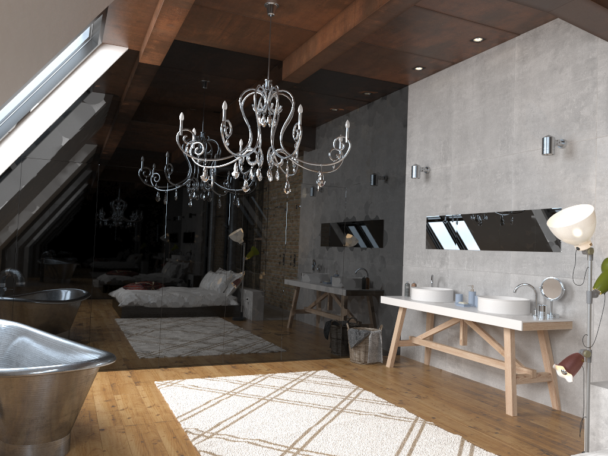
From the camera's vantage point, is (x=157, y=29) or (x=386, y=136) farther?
(x=386, y=136)

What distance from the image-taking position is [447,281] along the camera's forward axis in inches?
227

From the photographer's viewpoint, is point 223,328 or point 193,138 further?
point 223,328

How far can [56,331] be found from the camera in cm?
492

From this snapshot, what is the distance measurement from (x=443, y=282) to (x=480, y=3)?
2.86 metres

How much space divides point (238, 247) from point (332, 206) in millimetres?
1229

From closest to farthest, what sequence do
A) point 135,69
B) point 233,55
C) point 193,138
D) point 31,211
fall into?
point 193,138 < point 31,211 < point 135,69 < point 233,55

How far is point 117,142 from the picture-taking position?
204 inches

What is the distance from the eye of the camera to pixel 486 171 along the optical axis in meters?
5.30

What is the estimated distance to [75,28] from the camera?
10.6ft

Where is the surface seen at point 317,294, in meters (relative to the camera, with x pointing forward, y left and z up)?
(6.04, -0.16, -0.77)

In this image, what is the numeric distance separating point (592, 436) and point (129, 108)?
4.73 meters

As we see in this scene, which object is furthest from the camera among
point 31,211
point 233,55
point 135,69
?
point 233,55

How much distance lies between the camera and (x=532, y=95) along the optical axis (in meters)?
4.81

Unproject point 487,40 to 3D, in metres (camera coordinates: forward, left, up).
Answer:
(5.13, -1.79, 1.83)

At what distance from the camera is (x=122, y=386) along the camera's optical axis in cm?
458

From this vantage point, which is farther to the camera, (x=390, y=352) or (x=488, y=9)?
(x=390, y=352)

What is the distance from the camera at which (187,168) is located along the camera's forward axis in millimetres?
5460

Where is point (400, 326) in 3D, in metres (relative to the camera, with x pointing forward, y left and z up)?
(5.71, -1.05, -1.07)

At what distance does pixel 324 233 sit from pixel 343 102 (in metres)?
1.58

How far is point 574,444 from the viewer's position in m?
3.58

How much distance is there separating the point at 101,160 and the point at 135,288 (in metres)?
1.30

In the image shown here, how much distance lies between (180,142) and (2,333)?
244cm
